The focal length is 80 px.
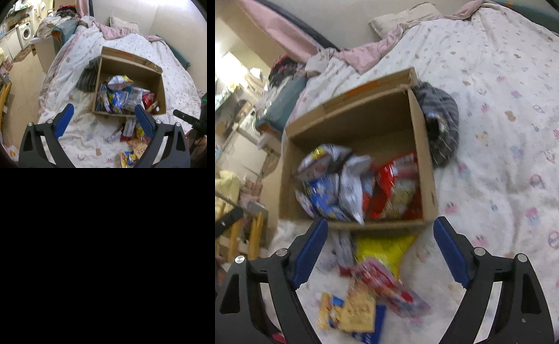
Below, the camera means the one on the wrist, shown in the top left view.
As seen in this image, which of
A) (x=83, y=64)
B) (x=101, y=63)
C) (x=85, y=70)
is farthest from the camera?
(x=83, y=64)

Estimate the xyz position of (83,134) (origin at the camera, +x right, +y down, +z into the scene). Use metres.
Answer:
(-0.066, 0.168, 0.215)

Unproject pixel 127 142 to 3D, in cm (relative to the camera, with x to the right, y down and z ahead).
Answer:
(8.4, 21.1, 21.9)

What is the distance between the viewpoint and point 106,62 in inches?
11.28

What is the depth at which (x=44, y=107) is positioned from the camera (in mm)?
259

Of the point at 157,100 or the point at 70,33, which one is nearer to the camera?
the point at 157,100

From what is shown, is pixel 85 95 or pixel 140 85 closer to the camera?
pixel 85 95

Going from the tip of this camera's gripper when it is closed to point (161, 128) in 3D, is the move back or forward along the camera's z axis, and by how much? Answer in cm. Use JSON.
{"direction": "back", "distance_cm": 7.8}

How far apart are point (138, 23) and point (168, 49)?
3.025 ft

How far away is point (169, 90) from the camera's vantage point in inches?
15.67

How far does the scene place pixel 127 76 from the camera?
1.161 ft

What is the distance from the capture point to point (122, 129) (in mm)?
238

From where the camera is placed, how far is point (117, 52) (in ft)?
1.395

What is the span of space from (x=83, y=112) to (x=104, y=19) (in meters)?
1.613

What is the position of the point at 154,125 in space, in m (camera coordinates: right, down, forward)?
(0.051, 0.043, 0.060)

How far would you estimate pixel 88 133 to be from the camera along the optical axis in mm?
221

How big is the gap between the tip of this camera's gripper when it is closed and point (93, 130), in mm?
162

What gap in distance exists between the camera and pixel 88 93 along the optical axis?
0.324 metres

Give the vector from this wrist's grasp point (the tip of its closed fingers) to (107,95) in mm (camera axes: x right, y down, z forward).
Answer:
(11, 7, 130)

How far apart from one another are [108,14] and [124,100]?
5.250 feet

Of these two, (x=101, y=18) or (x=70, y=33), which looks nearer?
(x=70, y=33)

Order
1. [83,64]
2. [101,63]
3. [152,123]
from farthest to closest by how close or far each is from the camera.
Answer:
[83,64], [101,63], [152,123]

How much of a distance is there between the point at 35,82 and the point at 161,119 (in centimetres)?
135.7

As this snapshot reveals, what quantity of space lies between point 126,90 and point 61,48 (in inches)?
15.91

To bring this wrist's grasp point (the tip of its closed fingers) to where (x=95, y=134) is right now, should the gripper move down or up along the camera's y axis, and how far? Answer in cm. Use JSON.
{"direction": "down", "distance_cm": 13.5}

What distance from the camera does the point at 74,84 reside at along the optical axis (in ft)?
1.089
